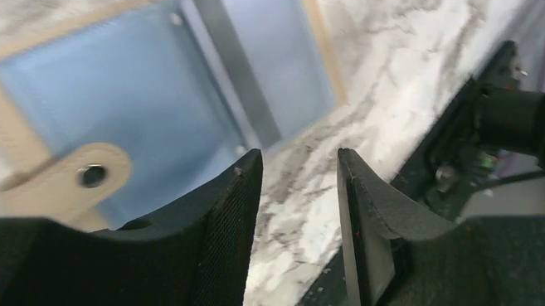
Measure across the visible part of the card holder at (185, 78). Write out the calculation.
Physical size: about 16.4 cm
Edges: (7, 156), (326, 37)
Apparent size = sqrt((326 - 7)^2 + (156 - 37)^2) = 340 px
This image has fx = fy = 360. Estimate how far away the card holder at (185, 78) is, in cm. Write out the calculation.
Distance = focal length * physical size / apparent size = 360 * 16.4 / 340 = 17.4 cm
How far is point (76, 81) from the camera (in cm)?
14.1
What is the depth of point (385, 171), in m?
0.291
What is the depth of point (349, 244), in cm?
11.2
